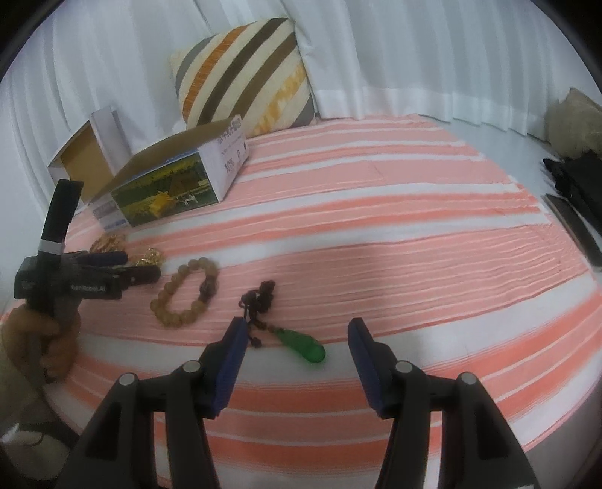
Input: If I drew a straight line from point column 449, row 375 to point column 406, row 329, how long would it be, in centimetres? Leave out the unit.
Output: 4.2
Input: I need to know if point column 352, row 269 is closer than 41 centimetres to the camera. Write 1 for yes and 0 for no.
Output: 1
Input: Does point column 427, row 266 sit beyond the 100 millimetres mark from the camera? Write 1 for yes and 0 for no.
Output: 1
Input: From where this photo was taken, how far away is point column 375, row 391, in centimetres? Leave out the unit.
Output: 6.9
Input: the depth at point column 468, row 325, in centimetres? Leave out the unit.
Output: 11.9
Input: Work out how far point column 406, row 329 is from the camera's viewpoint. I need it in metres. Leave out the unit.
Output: 0.129
